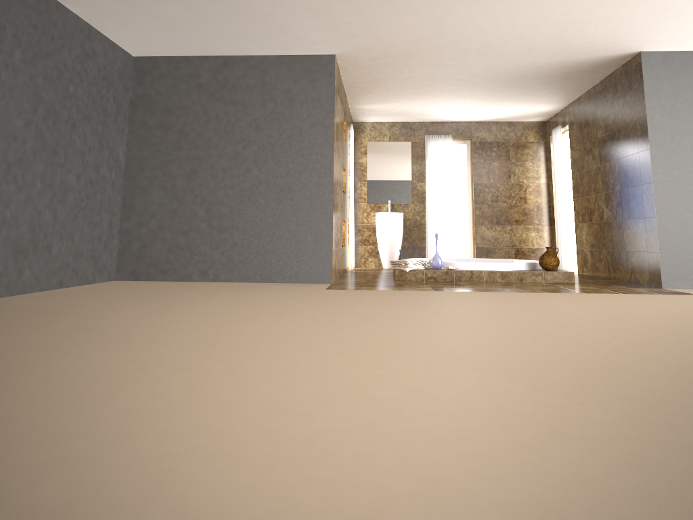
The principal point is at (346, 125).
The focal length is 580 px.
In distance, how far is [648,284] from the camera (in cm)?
620

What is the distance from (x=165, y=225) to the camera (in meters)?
6.34

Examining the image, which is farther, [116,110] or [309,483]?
[116,110]

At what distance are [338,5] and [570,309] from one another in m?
3.07

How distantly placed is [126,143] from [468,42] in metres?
3.91

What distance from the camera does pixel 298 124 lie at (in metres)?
6.46

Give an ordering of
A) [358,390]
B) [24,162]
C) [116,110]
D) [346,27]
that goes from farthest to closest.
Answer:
[116,110], [346,27], [24,162], [358,390]

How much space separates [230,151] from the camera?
6.45 meters

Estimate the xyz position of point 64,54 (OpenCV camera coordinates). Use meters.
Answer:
(-2.54, -0.64, 5.28)

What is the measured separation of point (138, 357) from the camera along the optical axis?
2239mm

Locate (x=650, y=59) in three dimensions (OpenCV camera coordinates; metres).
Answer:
(3.30, -0.72, 6.35)

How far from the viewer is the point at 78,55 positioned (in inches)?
217

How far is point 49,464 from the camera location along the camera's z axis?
1.18 m

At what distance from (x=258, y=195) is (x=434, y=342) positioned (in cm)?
395

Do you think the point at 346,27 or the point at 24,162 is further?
the point at 346,27

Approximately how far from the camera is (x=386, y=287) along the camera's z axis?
5.70m

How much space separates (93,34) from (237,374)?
4725 millimetres

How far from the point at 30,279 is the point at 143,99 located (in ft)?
8.00

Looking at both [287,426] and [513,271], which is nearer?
[287,426]

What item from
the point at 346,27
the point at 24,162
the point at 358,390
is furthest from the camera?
the point at 346,27

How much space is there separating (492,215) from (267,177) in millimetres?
4918

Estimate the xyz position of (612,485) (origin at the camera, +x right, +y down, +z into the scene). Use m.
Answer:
(0.50, 0.68, 1.10)

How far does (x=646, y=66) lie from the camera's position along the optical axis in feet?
20.8
